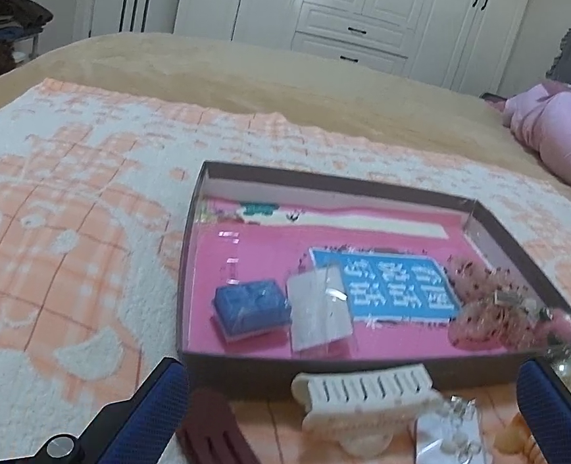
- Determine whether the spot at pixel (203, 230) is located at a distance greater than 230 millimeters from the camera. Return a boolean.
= True
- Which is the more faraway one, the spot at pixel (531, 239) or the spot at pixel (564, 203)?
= spot at pixel (564, 203)
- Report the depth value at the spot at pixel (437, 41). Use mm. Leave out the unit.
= 2469
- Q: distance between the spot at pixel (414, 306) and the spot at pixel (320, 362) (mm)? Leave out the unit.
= 135
